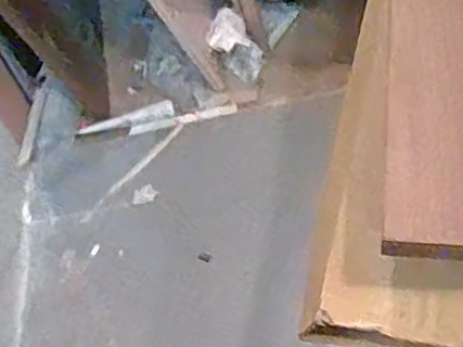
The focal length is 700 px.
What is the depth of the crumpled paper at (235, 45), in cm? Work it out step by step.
Opposite edges: (214, 15), (256, 82)
Physical span ≈ 13.4 cm
Span in pixels = √((256 − 214)² + (82 − 15)²) = 79 px
Depth = focal length × physical span ÷ span in pixels = 700 × 13.4 ÷ 79 = 118.7 cm
